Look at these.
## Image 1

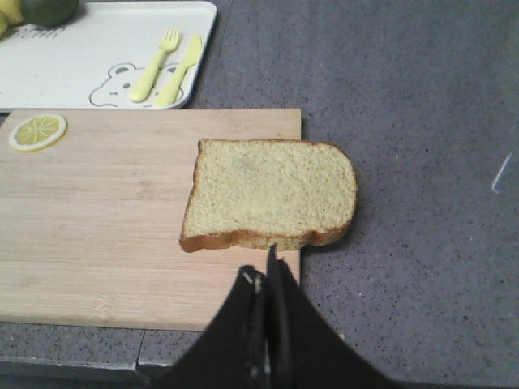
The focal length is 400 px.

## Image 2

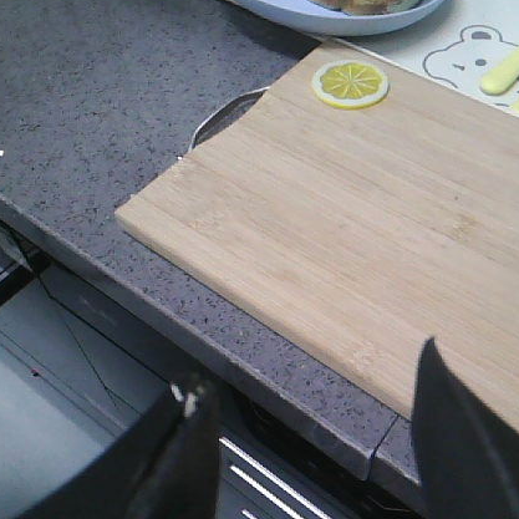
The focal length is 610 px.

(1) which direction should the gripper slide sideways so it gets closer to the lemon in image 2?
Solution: right
